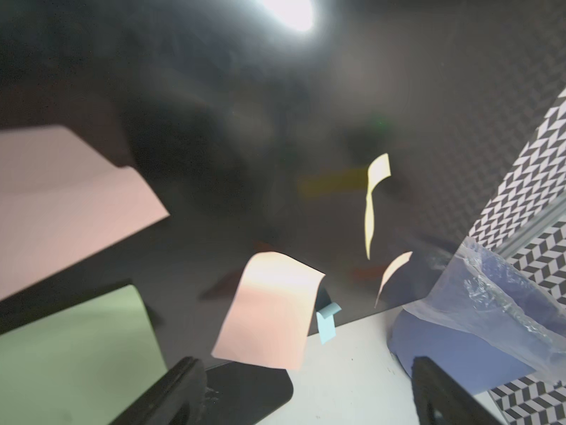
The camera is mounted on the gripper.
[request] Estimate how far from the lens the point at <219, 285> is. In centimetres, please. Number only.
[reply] 15.6
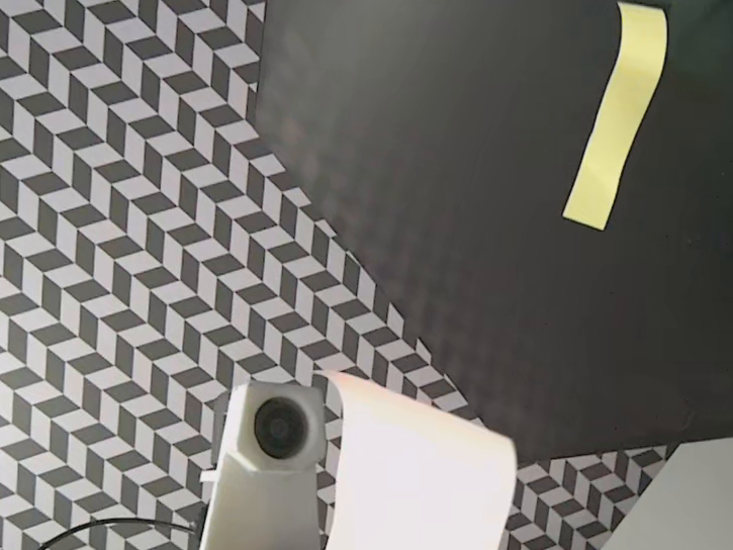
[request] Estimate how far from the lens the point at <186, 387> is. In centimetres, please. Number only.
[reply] 65.9
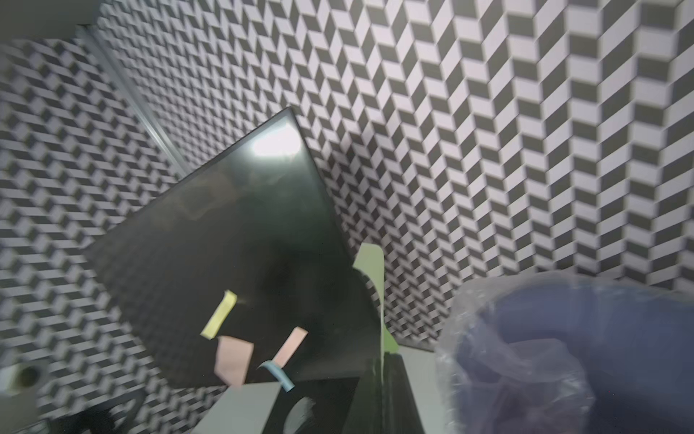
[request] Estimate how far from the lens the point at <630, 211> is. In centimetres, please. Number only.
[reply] 29.8
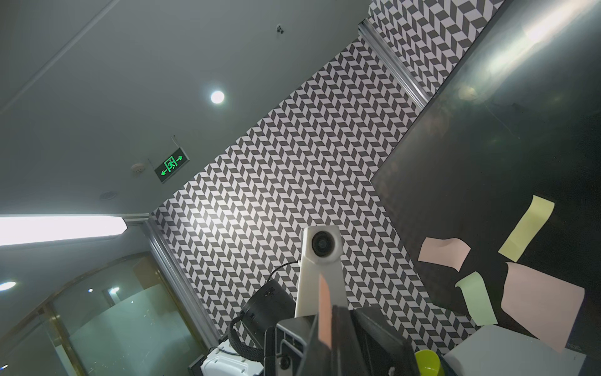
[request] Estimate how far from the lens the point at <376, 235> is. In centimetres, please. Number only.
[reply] 66.7
